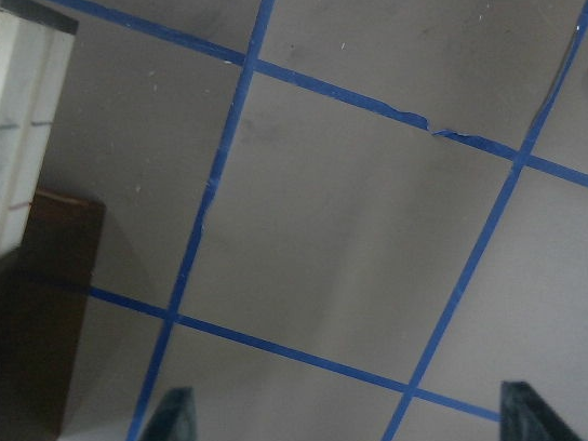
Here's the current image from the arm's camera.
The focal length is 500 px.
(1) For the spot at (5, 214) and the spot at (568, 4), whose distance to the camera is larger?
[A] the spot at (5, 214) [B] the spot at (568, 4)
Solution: [B]
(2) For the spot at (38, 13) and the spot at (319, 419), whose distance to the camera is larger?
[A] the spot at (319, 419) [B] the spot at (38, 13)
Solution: [A]
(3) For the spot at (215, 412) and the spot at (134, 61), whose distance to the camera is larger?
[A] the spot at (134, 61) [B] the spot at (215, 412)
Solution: [B]
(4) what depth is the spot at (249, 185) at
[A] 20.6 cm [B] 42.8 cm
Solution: [B]
